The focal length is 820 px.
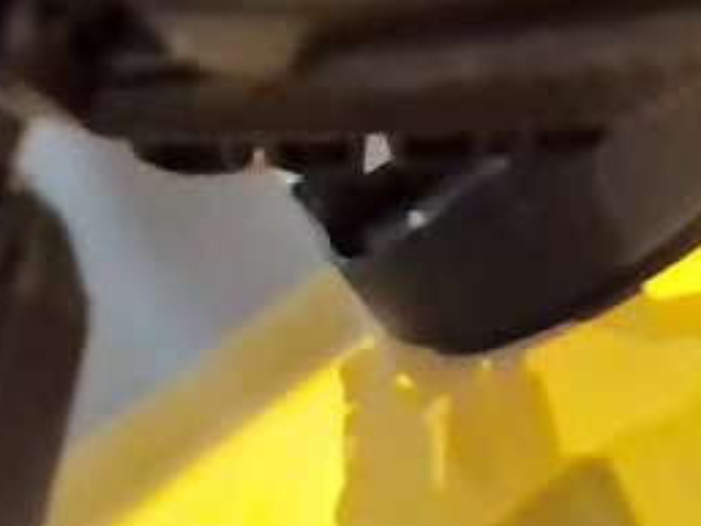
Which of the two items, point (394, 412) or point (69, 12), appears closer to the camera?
point (69, 12)

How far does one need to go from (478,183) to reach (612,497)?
0.05 metres

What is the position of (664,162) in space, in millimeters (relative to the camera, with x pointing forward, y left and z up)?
(125, -46, 14)

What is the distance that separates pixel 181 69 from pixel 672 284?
0.383 feet

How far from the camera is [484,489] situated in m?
0.14

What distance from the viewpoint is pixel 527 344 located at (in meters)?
0.15

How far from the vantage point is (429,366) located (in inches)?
6.29

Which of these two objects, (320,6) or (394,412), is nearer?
(320,6)

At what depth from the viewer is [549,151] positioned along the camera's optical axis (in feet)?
0.34

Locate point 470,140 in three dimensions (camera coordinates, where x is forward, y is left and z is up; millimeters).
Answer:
(75, -11, 11)

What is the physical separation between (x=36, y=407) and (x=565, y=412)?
99mm

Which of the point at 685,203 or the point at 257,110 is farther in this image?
the point at 685,203

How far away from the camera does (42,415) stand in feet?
0.22

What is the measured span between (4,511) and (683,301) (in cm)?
12.2

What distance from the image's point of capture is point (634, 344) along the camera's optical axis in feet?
0.48

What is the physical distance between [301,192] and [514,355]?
4.8cm

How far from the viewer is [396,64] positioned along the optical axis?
6.1 centimetres

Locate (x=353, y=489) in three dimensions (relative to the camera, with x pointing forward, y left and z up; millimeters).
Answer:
(144, -1, -40)

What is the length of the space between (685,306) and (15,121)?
4.85 inches

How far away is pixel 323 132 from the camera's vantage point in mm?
68

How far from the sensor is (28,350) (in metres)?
0.06
